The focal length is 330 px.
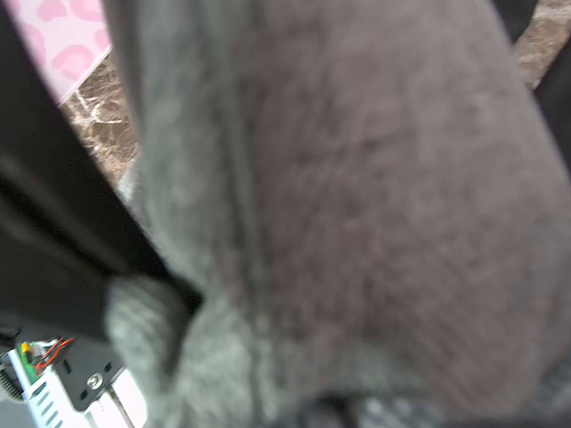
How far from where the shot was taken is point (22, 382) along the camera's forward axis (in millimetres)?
331

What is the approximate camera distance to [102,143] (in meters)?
0.40

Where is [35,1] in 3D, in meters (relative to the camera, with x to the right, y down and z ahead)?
(-0.342, -0.271, 0.414)

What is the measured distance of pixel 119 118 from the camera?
1.341ft

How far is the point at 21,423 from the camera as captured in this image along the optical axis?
1.042ft

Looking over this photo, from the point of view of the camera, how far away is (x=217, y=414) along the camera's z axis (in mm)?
54

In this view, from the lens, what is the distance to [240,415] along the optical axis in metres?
0.05

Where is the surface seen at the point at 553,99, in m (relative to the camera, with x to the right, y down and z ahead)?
(0.220, -0.089, 0.296)

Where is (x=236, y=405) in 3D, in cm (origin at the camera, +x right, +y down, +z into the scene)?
(-0.8, 2.9, 5.3)

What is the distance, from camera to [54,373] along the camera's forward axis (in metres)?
0.33

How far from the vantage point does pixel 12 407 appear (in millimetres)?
325

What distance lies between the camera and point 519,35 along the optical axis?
1.041 feet
